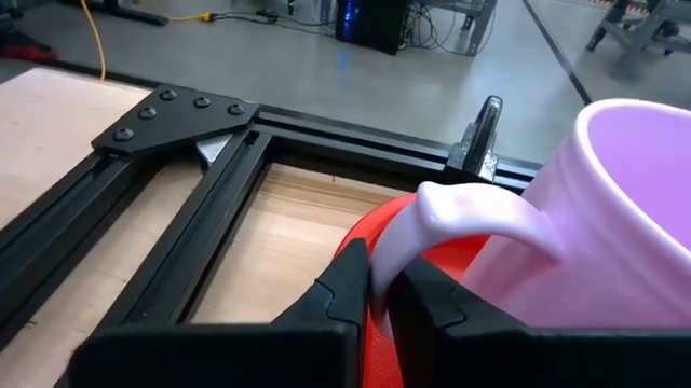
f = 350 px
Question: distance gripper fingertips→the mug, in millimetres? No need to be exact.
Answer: roughly 53 millimeters

